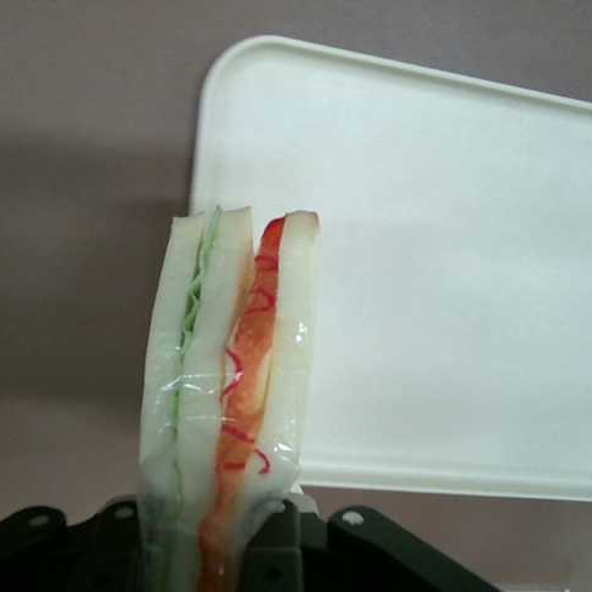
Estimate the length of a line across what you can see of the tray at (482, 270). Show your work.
Physical size ≈ 27.4 cm
Edges: (425, 491), (448, 73)
Size in pixels = √((448 - 425)² + (491 - 73)²) = 419 px
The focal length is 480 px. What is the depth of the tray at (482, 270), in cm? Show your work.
Depth = focal length · physical size / size in pixels = 480 · 27.4 / 419 = 31.4 cm
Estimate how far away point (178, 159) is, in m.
0.26
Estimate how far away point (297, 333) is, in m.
0.12
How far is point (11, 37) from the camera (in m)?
0.23
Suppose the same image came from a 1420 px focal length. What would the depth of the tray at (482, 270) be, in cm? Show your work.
Depth = focal length · physical size / size in pixels = 1420 · 27.4 / 419 = 92.9 cm
